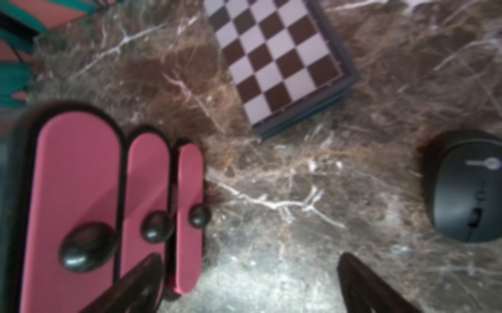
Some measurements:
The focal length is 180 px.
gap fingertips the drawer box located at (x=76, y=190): 0.130 metres
